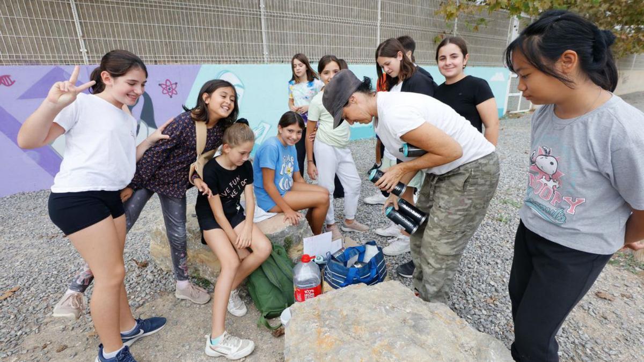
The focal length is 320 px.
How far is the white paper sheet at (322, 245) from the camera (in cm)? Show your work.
Opposite edges: (303, 251), (342, 241)
True size ≈ 33.5 cm
Size in pixels = √((342 - 303)² + (251 - 241)²) = 40 px
Distance = focal length · true size / size in pixels = 320 · 33.5 / 40 = 268.0 cm
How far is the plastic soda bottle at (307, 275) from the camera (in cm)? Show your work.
Opposite edges: (305, 254), (308, 299)
True size ≈ 33.0 cm
Size in pixels = √((308 - 305)² + (299 - 254)²) = 45 px
Distance = focal length · true size / size in pixels = 320 · 33.0 / 45 = 234.7 cm
